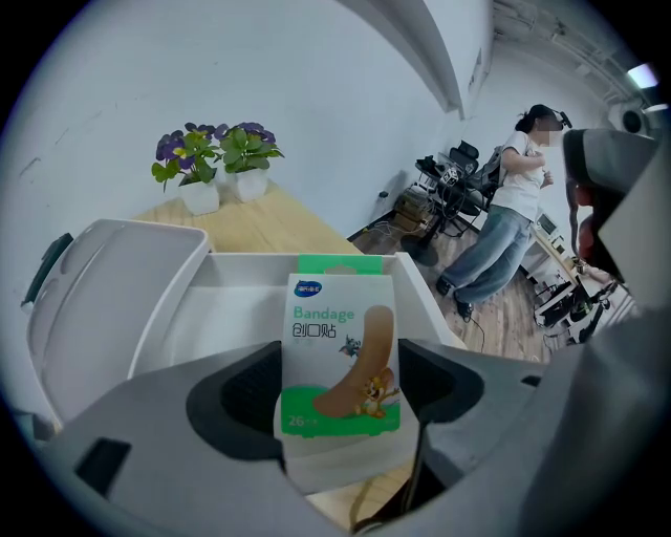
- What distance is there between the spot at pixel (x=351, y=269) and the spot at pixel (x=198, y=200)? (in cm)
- 28.8cm.
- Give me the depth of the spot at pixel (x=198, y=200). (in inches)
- 8.2in.
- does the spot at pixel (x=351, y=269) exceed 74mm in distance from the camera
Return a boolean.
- True
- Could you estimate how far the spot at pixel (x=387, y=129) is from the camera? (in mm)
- 689mm.
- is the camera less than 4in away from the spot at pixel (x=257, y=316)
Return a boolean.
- False
